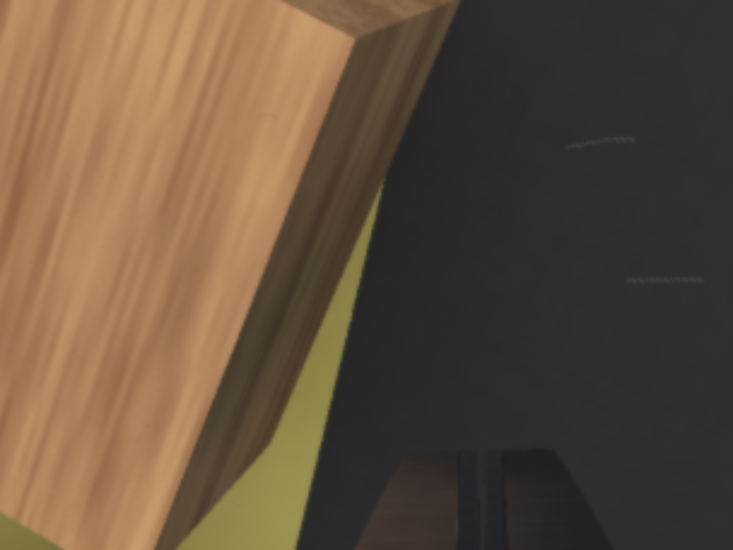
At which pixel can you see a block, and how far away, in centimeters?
(150, 199), 15.5 centimeters

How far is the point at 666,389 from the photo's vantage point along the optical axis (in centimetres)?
18.9

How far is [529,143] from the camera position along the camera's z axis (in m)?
0.18

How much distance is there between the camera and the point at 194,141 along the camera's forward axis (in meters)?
0.15

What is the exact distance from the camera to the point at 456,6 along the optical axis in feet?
0.58

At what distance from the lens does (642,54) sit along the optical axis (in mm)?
170

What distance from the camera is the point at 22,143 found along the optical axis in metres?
0.16

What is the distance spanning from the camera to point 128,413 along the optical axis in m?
0.17

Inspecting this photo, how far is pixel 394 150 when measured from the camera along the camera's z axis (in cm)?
19.0
